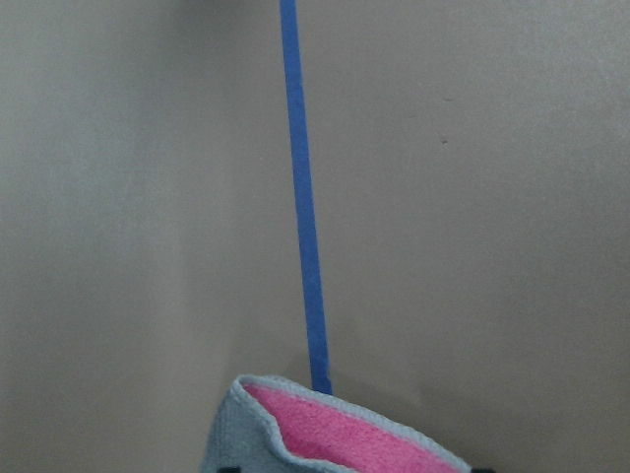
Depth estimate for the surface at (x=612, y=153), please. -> 19.4 cm.
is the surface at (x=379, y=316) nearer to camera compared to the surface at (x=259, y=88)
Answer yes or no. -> Yes.
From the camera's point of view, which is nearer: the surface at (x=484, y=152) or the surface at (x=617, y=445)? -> The surface at (x=617, y=445).
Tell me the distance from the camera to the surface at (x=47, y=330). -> 29.7 cm.
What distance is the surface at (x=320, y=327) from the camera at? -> 22.9 cm.
